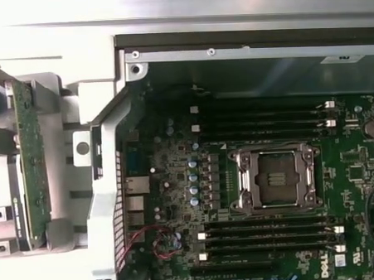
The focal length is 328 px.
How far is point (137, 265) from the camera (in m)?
0.348
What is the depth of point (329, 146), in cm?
36.7
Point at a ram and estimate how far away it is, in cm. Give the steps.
Position in the image: (32, 163)
Edges: (23, 83), (42, 245)
Apparent size = sqrt((42 - 23)^2 + (245 - 83)^2) = 163 px
Actual size: about 16.3 cm
Depth = focal length * actual size / apparent size = 328 * 16.3 / 163 = 32.8 cm
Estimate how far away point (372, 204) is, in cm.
36.5
